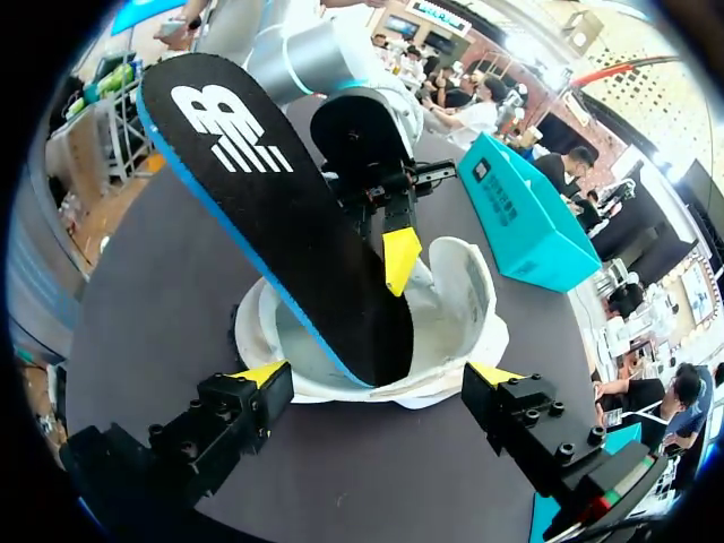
Which object has the greater depth, the point at column 479, row 167 or the point at column 217, row 365? Answer: the point at column 479, row 167
distance camera the point at column 275, row 402 Answer: ~3.3 inches
What is the distance between the point at column 479, row 167 and the point at column 558, row 303, measured point to point? Answer: ~15.3 inches
Estimate how far the point at column 439, row 110 lies from the point at column 398, row 112 in the physical scene. Answer: ~87.6 inches
